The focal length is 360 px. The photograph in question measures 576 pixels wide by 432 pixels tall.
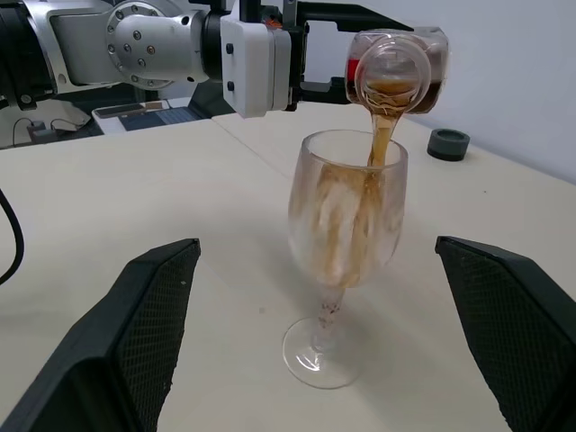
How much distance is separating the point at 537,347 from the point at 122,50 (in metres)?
0.285

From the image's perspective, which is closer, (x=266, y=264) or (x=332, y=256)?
(x=332, y=256)

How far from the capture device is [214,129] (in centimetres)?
69.3

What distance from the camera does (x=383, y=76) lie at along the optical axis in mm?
199

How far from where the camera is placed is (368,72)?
0.202 meters

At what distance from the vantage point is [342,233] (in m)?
0.217

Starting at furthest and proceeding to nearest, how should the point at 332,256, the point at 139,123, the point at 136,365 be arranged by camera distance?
the point at 139,123
the point at 332,256
the point at 136,365

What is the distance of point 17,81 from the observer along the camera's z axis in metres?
0.239

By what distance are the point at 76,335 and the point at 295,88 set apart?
204mm

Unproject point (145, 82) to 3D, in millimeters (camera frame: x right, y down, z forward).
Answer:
(-107, -105, 273)

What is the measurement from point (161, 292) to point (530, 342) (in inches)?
2.86

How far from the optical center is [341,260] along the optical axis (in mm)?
226

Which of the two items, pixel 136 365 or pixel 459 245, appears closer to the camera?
pixel 136 365

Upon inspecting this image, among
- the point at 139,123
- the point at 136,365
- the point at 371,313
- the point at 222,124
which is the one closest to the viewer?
the point at 136,365

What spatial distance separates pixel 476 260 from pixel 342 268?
14.7 cm

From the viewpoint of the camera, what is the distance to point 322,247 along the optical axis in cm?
22.6

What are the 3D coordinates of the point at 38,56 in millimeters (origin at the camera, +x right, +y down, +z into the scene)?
(-167, -110, 239)

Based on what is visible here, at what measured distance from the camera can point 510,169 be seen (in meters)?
0.584

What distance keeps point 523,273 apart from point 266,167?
0.498 m

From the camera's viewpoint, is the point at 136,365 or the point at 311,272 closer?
the point at 136,365

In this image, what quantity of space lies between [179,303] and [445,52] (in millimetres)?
197

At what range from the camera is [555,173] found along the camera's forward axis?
574 mm

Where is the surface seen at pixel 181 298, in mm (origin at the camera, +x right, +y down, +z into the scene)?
(-25, 20, 87)
